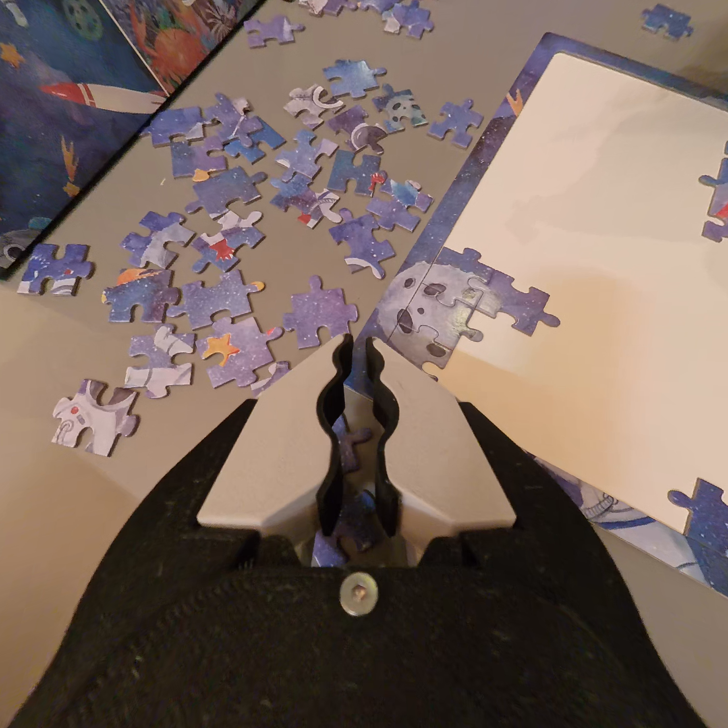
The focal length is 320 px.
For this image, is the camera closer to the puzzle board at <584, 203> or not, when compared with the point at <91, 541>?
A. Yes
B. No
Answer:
B
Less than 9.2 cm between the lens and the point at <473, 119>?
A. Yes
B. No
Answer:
B
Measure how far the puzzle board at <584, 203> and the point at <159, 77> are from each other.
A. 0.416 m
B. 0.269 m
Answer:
B
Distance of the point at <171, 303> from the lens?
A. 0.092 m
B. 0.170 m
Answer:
B
